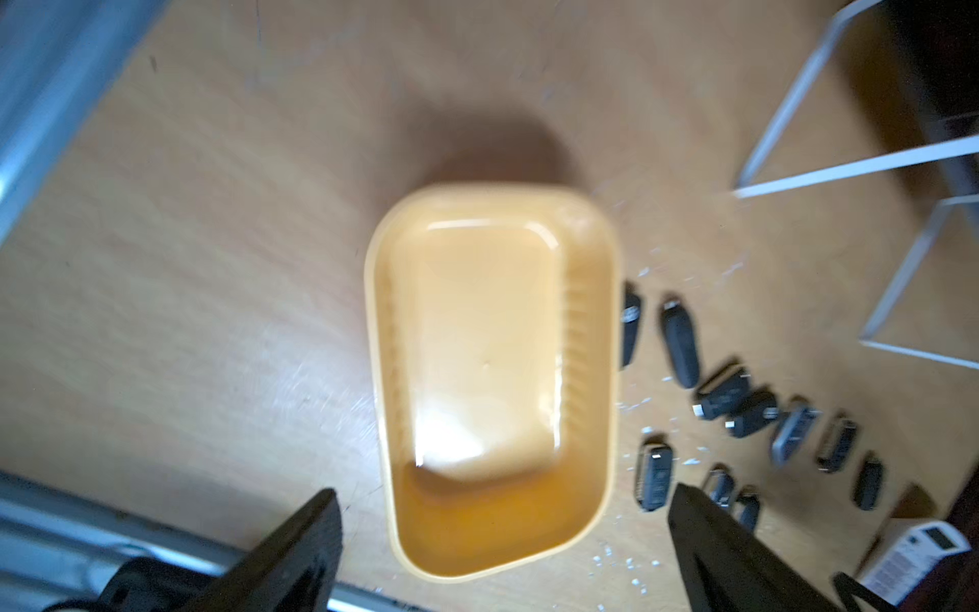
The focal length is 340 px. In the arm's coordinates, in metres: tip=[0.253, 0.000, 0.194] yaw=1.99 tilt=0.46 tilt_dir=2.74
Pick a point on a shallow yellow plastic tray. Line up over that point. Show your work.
Shallow yellow plastic tray: pixel (494, 279)
Going straight down, the gripper lands at: (420, 340)
Offset right in the image ≈ 0.061 m
Offset up in the image ≈ 0.044 m
Image right, in the arm's axes = (cos(yaw), sin(yaw)) = (cos(1.99), sin(1.99)) = (-0.407, 0.913)
Image up, in the arm's axes = (-sin(yaw), cos(yaw)) = (-0.913, -0.407)
Move = offset right · image right + offset up · image up = 0.061 · (-0.407, 0.913) + 0.044 · (-0.913, -0.407) = (-0.065, 0.038) m
Target = tip + move = (0.253, 0.000) + (-0.065, 0.038) = (0.188, 0.038) m
Distance to move = √((-0.065)² + 0.038²) = 0.075 m
Lined up before the move (within 0.02 m)? 0.075 ≥ 0.02, so no
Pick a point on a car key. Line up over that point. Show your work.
Car key: pixel (719, 396)
Going straight down, the gripper lands at: (420, 340)
Offset right in the image ≈ 0.299 m
Offset up in the image ≈ -0.078 m
Image right, in the arm's axes = (cos(yaw), sin(yaw)) = (cos(1.99), sin(1.99)) = (-0.407, 0.913)
Image up, in the arm's axes = (-sin(yaw), cos(yaw)) = (-0.913, -0.407)
Move = offset right · image right + offset up · image up = 0.299 · (-0.407, 0.913) + (-0.078) · (-0.913, -0.407) = (-0.050, 0.305) m
Target = tip + move = (0.253, 0.000) + (-0.050, 0.305) = (0.203, 0.305) m
Distance to move = √((-0.050)² + 0.305²) = 0.309 m
Lined up before the move (within 0.02 m)? 0.309 ≥ 0.02, so no
